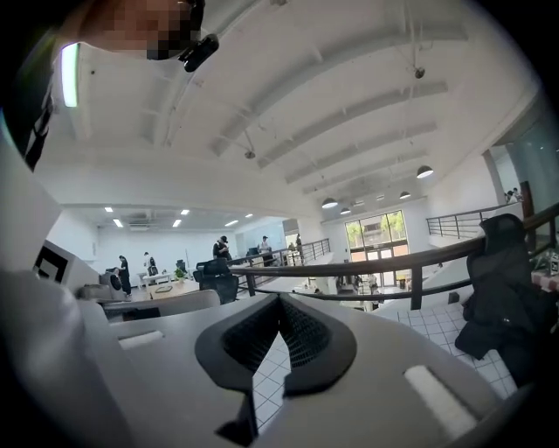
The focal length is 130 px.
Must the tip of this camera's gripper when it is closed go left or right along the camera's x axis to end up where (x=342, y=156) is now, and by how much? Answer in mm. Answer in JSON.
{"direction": "right", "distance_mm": 1976}

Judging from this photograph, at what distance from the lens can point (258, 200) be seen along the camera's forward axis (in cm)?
376.5

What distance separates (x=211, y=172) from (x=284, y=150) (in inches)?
75.15

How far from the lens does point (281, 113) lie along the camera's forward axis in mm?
2146

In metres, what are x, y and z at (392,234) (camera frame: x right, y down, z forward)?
(5.364, 0.359, 5.154)

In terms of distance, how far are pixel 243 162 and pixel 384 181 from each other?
19.367 feet

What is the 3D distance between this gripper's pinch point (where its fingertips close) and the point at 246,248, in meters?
6.58

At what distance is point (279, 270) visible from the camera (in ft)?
3.43

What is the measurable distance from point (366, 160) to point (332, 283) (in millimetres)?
6527

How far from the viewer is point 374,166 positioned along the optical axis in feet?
13.20

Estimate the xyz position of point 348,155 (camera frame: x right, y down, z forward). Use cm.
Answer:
(210.6, -219.7, 352.2)

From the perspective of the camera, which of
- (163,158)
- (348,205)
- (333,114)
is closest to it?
(163,158)

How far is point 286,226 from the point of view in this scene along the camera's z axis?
5964mm

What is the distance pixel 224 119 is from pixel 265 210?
2537mm

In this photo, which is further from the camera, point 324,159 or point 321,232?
point 321,232

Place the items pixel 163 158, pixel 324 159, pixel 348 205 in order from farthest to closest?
pixel 348 205, pixel 324 159, pixel 163 158

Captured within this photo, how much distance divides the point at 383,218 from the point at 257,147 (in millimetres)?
6103

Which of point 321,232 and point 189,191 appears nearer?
point 189,191

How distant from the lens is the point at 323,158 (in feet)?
12.94

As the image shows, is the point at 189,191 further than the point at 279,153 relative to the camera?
No

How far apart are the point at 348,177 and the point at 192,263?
26.777ft

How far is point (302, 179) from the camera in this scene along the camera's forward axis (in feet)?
16.26

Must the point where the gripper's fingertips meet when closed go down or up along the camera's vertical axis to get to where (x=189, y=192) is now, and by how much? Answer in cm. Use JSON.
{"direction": "up", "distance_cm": 74.0}

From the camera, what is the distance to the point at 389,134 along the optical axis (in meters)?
2.69

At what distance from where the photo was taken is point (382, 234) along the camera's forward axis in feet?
17.63

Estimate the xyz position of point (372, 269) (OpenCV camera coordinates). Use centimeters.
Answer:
(52.6, 24.6, 64.0)

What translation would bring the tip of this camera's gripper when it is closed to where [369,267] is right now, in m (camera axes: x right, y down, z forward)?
(0.519, 0.179, 0.542)
